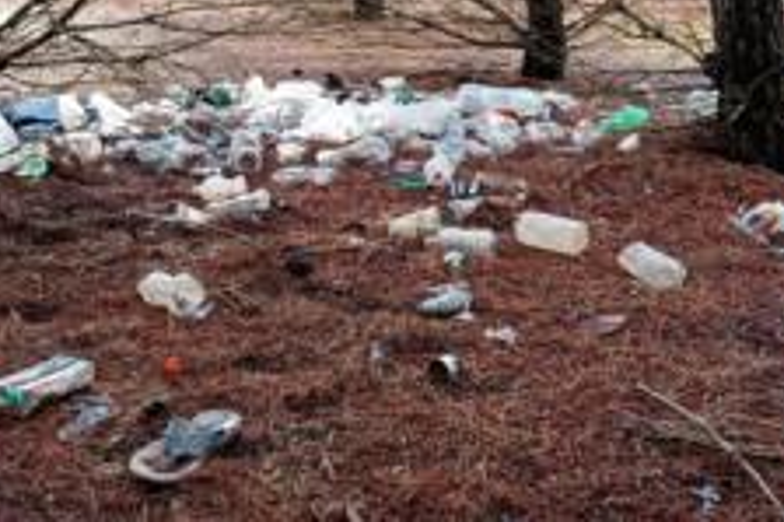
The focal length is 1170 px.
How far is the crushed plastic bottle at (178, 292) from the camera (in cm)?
320.4
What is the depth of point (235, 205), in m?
3.998
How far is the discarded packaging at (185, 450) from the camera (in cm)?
233.8
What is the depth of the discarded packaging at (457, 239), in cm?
361.9
